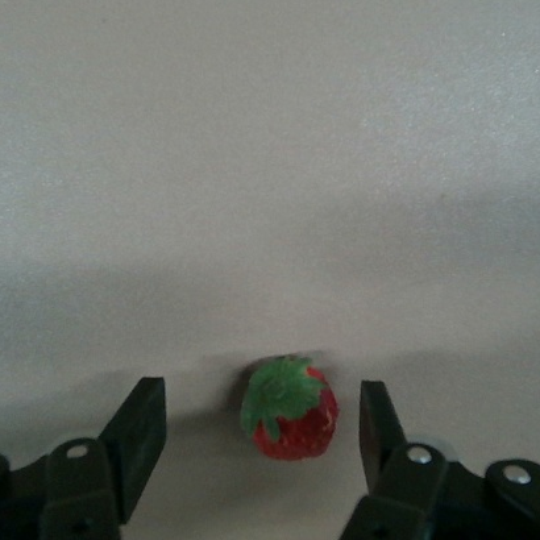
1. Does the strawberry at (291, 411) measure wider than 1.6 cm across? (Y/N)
Y
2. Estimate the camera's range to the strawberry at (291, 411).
About 15.0 cm.
